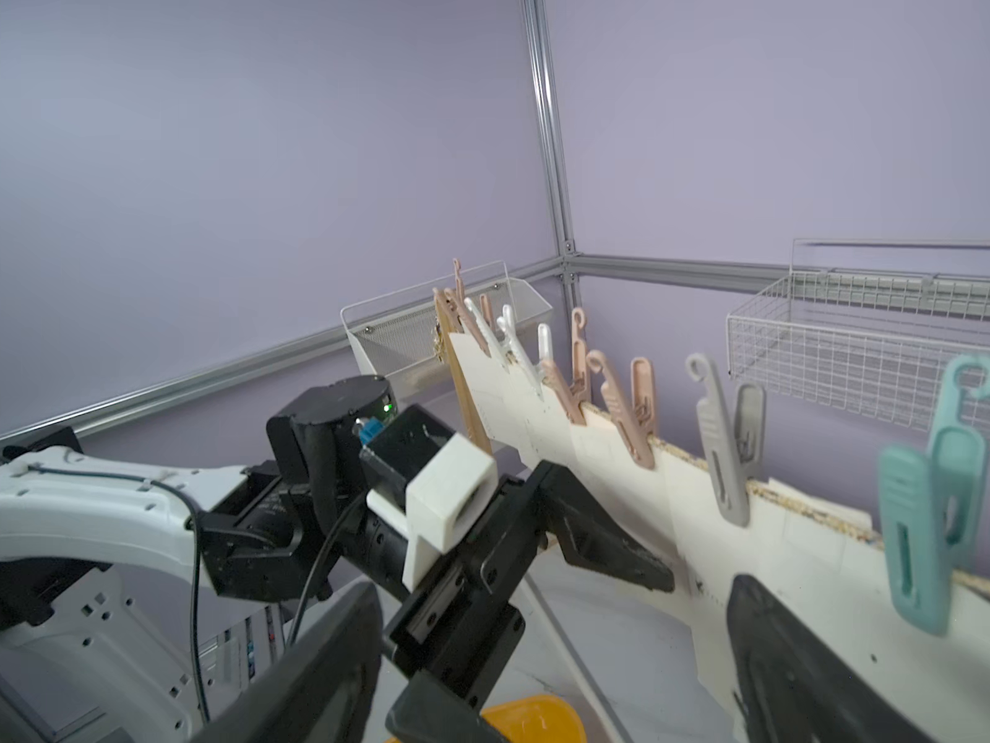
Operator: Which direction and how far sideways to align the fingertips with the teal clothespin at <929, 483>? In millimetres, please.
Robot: Right: 103mm
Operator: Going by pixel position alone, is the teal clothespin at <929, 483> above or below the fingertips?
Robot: Above
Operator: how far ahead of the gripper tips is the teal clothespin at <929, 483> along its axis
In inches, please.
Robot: 1.0in
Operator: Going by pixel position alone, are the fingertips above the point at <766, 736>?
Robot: Yes
